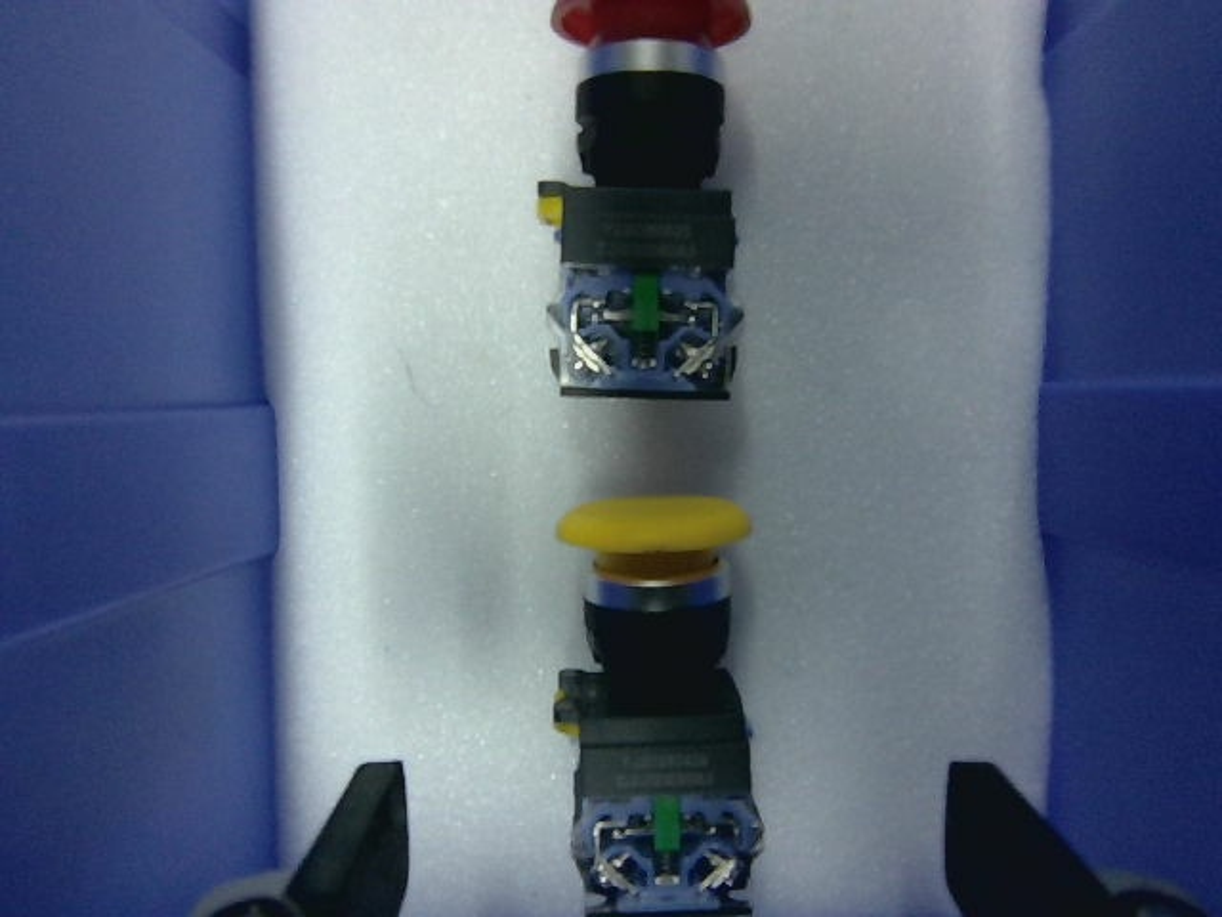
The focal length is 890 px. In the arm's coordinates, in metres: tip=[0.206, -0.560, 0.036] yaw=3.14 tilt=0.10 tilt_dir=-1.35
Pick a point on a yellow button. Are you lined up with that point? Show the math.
Yellow button: pixel (646, 526)
Spot straight below the gripper: (682, 763)
Gap right in the picture: about -0.006 m
Gap up in the picture: about 0.044 m
Picture right, in the arm's axes = (cos(yaw), sin(yaw)) = (cos(3.14), sin(3.14)) = (-1.000, 0.002)
Picture up, in the arm's axes = (-sin(yaw), cos(yaw)) = (-0.002, -1.000)
Move = gap right * picture right + gap up * picture up = -0.006 * (-1.000, 0.002) + 0.044 * (-0.002, -1.000) = (0.006, -0.044) m
Goal = tip + move = (0.206, -0.560) + (0.006, -0.044) = (0.212, -0.604) m
Distance to move = sqrt(0.006^2 + (-0.044)^2) = 0.044 m
Lined up (within 0.02 m)? 0.044 >= 0.02, so no
